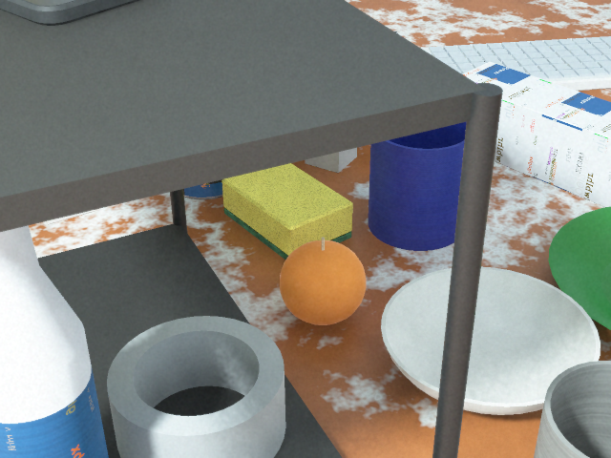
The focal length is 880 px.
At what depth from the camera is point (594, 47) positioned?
42.89 inches

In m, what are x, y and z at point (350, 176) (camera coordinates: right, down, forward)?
(0.044, -0.051, 0.853)

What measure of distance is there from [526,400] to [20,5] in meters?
0.402

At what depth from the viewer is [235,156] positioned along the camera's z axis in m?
0.276

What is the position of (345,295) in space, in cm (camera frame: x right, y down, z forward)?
(2.9, 4.8, 63.2)

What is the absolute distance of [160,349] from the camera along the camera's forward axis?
0.563m

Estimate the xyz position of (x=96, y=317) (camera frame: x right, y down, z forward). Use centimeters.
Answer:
(-15.4, 6.5, 65.7)

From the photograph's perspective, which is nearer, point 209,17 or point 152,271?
point 209,17

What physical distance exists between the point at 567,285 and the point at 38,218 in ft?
1.635

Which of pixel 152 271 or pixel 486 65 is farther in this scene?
pixel 486 65

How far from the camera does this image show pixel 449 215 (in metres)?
0.733

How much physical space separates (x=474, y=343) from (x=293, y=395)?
0.144 metres

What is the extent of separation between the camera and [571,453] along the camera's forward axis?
434mm

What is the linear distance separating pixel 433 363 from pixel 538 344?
0.080 meters

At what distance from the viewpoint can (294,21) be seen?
36.7 cm

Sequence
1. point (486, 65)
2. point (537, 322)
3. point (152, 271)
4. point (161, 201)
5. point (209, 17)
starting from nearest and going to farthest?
point (209, 17)
point (537, 322)
point (152, 271)
point (161, 201)
point (486, 65)

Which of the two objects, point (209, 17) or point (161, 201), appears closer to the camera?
point (209, 17)

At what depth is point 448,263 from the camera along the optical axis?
0.729 m

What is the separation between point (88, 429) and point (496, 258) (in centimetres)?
40.7

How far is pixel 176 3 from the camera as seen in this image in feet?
1.265

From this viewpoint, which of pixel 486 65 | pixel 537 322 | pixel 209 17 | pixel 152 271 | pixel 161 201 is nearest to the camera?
pixel 209 17

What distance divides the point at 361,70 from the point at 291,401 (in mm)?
311

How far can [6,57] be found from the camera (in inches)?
13.15
